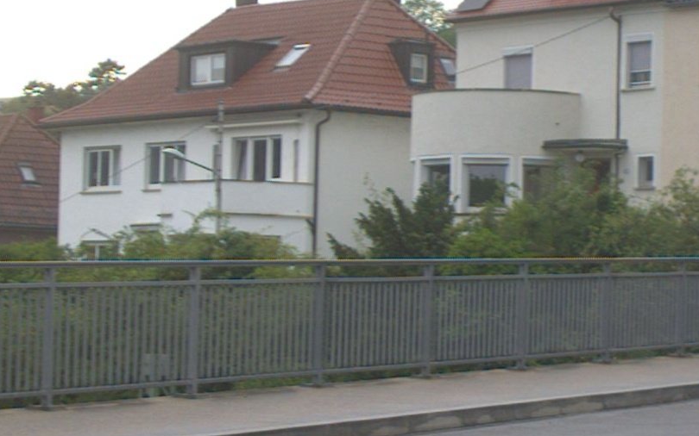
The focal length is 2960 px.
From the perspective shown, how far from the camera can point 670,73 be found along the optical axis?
74614 mm

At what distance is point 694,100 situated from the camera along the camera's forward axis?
73.5 meters

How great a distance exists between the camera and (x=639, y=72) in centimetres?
7520

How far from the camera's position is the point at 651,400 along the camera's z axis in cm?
2855

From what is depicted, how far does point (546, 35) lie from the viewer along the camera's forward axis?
78128 mm

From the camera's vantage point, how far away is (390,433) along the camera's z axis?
938 inches

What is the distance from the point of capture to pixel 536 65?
78.7m
